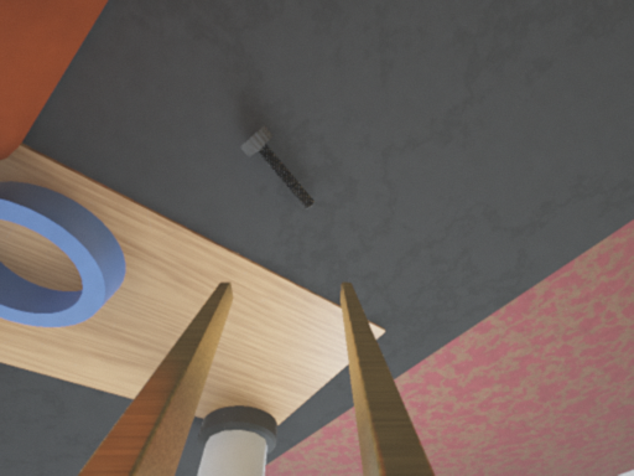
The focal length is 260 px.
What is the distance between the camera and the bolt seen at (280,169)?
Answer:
0.159 m
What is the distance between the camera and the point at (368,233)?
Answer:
0.199 m
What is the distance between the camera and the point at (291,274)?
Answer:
0.214 m
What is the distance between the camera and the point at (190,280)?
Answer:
0.209 m
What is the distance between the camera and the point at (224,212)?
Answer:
0.185 m
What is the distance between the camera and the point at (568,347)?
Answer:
1.532 m
